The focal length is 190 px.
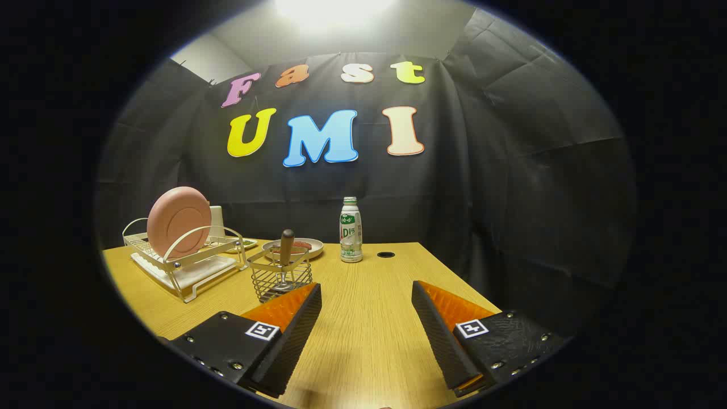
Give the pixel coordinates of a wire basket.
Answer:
(281, 278)

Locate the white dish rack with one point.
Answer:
[184,261]

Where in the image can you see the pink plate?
(179, 220)

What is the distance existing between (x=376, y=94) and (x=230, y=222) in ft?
3.428

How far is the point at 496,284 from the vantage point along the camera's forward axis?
52.4 cm

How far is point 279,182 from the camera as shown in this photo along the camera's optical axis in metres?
0.766

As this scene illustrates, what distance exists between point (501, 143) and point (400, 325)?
72.7 centimetres

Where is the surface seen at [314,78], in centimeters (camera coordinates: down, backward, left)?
(-86.2, -74.6, 31.0)

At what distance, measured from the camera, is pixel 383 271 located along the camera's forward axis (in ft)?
1.398

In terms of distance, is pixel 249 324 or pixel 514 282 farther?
pixel 514 282

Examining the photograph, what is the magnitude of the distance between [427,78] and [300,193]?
991mm

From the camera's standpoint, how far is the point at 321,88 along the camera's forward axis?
0.749m

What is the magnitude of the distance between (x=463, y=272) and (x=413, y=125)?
2.612ft

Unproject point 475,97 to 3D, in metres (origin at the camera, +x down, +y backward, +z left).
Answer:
(-0.606, -0.594, -0.487)

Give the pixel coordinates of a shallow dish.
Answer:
(309, 246)

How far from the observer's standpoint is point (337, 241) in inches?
30.66

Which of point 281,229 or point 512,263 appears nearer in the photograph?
point 512,263

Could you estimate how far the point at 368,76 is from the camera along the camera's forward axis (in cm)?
75.0

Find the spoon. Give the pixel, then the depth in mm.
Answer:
[286,250], 215 mm

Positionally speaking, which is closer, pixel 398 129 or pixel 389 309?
pixel 389 309

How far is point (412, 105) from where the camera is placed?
753 mm

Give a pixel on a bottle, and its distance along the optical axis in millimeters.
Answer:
[350,230], 486 millimeters

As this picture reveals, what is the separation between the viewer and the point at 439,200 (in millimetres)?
758
